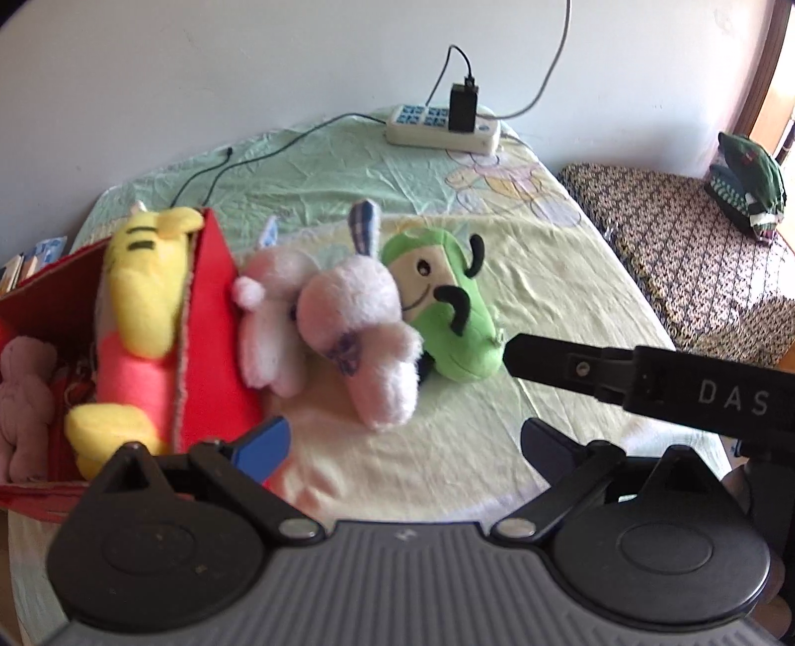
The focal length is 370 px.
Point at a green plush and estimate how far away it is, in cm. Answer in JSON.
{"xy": [442, 303], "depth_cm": 25.4}
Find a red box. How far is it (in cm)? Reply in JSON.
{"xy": [213, 377], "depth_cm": 19.0}
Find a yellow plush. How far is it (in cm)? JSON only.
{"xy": [144, 274], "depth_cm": 15.4}
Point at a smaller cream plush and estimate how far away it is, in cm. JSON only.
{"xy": [272, 351], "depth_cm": 24.2}
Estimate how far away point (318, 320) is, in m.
0.23
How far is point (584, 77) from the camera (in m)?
0.57
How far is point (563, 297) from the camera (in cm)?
33.9
